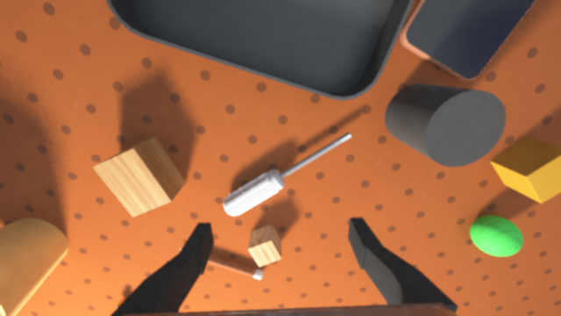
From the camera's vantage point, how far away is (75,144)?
214mm

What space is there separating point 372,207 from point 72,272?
35.7cm

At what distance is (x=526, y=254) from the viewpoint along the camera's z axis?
0.892 ft

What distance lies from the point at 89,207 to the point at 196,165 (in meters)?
0.127

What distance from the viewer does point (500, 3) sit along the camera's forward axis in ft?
0.559

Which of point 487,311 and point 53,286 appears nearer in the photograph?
point 53,286

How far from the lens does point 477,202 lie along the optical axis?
0.801 feet

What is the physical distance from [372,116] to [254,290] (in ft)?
0.816

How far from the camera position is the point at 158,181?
0.192 metres

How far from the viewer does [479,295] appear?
29.7 centimetres

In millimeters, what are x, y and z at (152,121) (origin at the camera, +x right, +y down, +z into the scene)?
(-116, -33, 207)

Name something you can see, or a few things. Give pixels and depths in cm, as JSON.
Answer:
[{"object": "ball", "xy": [496, 235], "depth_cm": 22.1}, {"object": "cylinder", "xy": [446, 122], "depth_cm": 14.9}, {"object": "block", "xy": [141, 176], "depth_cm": 18.9}, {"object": "cup", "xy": [27, 260], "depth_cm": 21.0}, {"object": "cube", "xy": [265, 246], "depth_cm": 22.9}, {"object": "screwdriver", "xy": [270, 183], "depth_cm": 20.9}]

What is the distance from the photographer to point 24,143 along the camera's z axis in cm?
21.3

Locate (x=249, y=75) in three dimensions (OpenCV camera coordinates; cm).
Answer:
(-2.6, -7.0, 19.4)

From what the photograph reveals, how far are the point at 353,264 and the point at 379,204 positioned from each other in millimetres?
86

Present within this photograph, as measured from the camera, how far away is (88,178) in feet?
0.745

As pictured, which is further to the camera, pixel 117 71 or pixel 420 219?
pixel 420 219

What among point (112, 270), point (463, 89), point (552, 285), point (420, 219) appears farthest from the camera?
point (552, 285)
